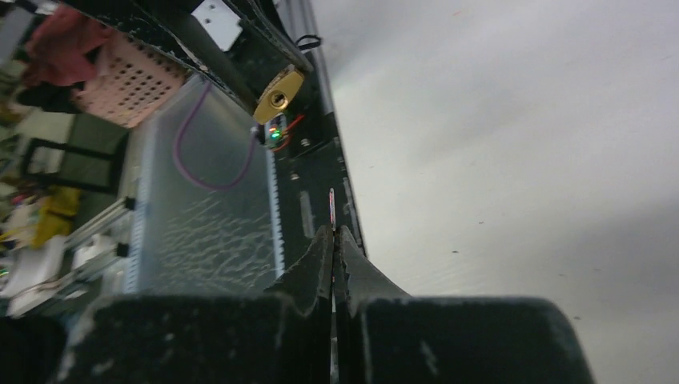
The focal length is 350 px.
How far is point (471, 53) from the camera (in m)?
0.418
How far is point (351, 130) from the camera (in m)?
0.482
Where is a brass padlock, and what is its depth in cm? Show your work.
Position in the image: (283, 87)
Edges: (257, 122), (297, 70)
Span in the image = sqrt((297 - 257)^2 + (122 - 70)^2) = 66 px
True span: about 3.7 cm
Distance from the camera = focal length * true span / span in the image = 350 * 3.7 / 66 = 19.6 cm
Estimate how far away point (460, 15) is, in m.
0.448
